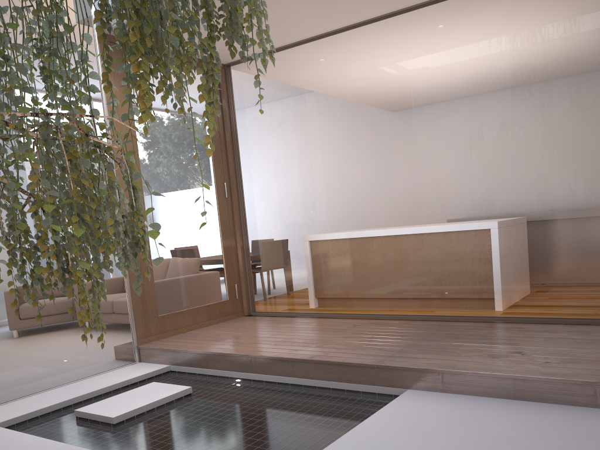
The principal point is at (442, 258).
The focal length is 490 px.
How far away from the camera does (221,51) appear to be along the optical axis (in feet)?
14.5

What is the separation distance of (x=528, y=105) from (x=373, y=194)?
1462 millimetres

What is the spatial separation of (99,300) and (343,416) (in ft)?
4.30

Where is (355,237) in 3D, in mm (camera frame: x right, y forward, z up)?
(-724, 4288, 180)

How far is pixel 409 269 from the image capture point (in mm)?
4082

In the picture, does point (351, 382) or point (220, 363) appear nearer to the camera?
point (351, 382)

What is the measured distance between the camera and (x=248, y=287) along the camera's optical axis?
4.94 meters

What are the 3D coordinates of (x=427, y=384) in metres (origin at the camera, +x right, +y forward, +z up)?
(-0.05, 2.78, -0.71)

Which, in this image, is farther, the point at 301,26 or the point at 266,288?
the point at 266,288

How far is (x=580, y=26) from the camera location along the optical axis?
3.27 m

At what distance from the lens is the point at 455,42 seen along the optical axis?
12.1ft

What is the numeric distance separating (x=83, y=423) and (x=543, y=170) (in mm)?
3268

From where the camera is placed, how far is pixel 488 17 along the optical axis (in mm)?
3540

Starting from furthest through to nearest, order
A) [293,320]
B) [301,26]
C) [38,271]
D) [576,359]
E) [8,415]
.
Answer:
[293,320], [301,26], [8,415], [576,359], [38,271]

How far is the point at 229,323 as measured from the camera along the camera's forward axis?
463cm

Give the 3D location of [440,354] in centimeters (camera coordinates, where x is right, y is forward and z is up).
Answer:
(2, 302, -59)

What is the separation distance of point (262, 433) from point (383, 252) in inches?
76.6

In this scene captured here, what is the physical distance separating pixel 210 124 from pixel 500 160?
8.25ft

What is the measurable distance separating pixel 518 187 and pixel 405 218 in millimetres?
984

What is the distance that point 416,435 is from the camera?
7.35ft

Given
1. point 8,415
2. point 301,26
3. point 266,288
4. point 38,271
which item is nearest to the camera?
point 38,271

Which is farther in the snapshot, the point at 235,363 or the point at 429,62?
the point at 429,62

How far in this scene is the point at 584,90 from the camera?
3.30 metres
